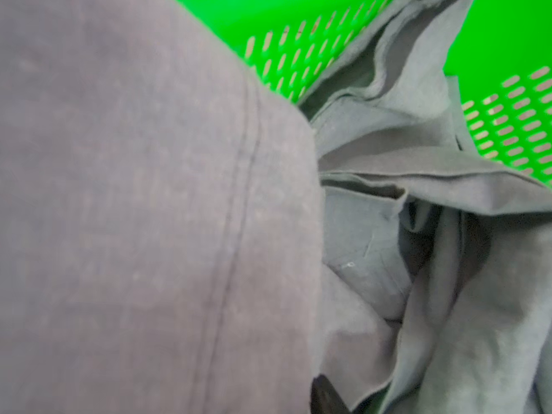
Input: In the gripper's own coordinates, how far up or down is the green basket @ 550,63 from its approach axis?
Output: Up: 9.7 centimeters
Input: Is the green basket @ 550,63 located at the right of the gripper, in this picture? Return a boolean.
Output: True
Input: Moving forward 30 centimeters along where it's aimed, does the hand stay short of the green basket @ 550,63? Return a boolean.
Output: False
